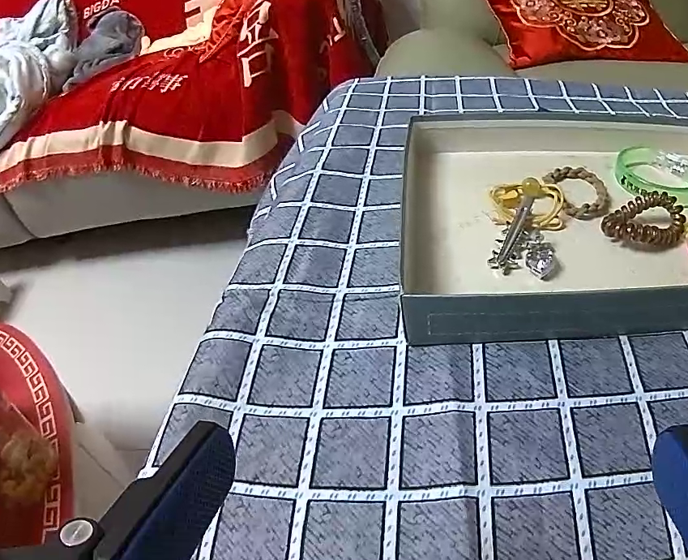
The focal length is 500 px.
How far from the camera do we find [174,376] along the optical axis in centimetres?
102.7

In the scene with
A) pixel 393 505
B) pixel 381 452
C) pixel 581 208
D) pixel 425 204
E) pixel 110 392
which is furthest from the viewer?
pixel 110 392

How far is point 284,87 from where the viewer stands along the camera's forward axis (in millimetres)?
920

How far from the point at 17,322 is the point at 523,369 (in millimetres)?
1464

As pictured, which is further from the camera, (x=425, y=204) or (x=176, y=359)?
(x=176, y=359)

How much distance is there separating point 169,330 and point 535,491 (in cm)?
105.9

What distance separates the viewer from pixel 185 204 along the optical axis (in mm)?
1155

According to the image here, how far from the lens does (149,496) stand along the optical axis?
0.082m

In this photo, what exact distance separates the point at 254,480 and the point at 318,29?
85.3 centimetres

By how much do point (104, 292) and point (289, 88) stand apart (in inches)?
29.70

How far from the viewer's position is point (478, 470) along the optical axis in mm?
194

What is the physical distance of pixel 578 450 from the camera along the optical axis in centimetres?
19.0

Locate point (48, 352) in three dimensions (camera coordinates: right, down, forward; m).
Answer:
(-0.783, 0.181, 1.135)

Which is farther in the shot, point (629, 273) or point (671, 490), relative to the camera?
point (629, 273)

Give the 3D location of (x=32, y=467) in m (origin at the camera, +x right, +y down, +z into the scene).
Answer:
(-0.339, 0.189, 0.427)

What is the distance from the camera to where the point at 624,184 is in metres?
0.319

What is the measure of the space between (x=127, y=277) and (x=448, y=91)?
1072 millimetres

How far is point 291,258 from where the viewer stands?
31.8 cm

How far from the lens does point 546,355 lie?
23.1 cm

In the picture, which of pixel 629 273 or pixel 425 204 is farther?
pixel 425 204

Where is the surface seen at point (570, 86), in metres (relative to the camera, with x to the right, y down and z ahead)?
(0.246, -0.221, 0.491)

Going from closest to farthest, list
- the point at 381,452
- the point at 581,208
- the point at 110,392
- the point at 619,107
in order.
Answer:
the point at 381,452
the point at 581,208
the point at 619,107
the point at 110,392

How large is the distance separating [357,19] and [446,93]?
1.610 ft
